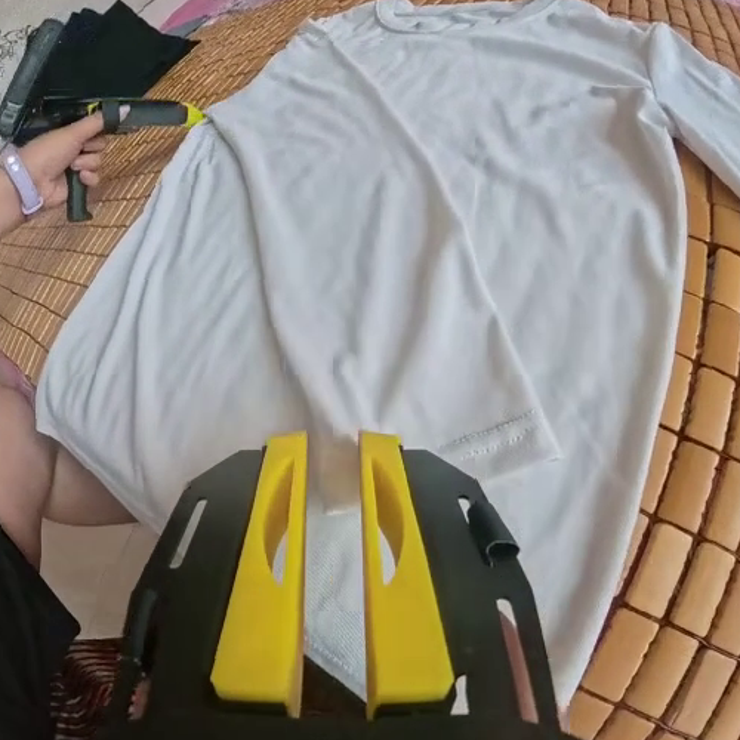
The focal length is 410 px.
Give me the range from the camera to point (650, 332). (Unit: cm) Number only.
19

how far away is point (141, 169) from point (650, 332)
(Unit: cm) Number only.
57

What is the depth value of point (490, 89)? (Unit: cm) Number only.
32

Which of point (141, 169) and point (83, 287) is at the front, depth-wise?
point (83, 287)

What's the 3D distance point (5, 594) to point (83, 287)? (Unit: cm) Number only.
33

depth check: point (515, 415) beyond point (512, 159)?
Nope

